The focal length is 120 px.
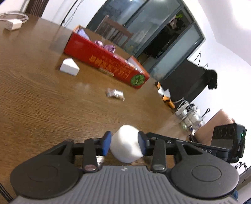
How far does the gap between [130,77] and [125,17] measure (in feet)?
6.266

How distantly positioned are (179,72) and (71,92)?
2.637ft

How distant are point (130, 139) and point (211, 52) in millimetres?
3408

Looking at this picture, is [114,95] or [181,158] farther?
[114,95]

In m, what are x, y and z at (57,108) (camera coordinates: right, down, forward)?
(-0.105, 0.004, 0.160)

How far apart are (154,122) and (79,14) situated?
75.01 inches

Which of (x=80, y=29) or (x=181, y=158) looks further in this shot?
(x=80, y=29)

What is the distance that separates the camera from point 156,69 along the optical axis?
263.4cm

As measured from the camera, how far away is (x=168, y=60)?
2.521 metres

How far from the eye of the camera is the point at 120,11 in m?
1.539

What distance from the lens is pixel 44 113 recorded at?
0.138m

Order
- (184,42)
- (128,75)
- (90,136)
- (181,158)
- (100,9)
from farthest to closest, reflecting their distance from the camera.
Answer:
(184,42), (100,9), (128,75), (90,136), (181,158)

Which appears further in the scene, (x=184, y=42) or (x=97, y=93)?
(x=184, y=42)

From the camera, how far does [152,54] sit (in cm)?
323.0

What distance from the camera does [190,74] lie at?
692mm

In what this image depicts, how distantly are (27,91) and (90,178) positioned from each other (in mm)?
168

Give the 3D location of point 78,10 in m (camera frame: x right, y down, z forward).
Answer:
(-0.708, -1.448, 1.243)

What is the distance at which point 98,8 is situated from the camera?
52.12 inches

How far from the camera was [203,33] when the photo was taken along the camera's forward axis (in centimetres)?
199.0

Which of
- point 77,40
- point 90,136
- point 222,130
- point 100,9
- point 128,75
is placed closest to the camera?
point 90,136

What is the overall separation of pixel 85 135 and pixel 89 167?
112 mm

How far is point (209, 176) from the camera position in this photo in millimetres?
41

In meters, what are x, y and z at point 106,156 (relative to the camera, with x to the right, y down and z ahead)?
(-0.027, 0.074, 0.156)
